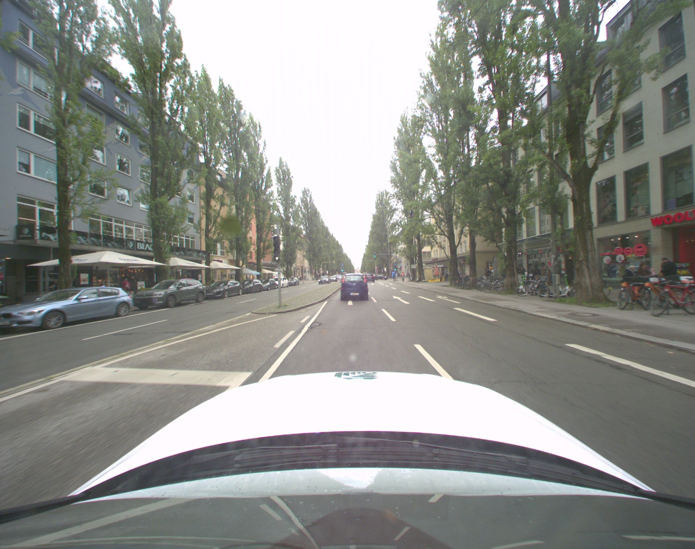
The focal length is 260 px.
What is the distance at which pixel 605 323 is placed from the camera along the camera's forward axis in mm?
7353

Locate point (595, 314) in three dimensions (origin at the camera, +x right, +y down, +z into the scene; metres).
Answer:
(7.97, 1.36, 8.54)

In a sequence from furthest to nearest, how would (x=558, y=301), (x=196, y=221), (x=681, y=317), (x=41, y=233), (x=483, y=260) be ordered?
(x=483, y=260)
(x=196, y=221)
(x=41, y=233)
(x=558, y=301)
(x=681, y=317)

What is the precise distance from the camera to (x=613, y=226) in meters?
17.0

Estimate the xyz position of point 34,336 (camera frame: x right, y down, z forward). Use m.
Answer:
(-9.95, 1.95, 8.13)

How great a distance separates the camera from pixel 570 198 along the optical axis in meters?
11.5

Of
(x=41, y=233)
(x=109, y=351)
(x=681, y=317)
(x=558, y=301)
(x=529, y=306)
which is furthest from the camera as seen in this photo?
(x=41, y=233)

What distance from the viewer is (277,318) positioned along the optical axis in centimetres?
918

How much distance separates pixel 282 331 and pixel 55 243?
2116cm

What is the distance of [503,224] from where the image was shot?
17.4 metres

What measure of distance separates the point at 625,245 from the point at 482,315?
55.7 ft

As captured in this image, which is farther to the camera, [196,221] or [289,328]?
[196,221]

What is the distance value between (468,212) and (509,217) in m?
3.78

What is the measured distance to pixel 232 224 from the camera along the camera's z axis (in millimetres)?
29854

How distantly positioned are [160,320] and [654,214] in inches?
1000

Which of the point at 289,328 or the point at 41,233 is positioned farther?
the point at 41,233

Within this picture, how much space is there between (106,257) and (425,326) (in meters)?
20.5

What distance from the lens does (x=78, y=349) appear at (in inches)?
240

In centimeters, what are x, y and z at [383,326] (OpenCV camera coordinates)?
(92, 155, 759)

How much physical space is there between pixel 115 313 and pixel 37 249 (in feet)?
41.8

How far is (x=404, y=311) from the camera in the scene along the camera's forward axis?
10.6 meters

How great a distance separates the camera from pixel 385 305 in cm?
1280
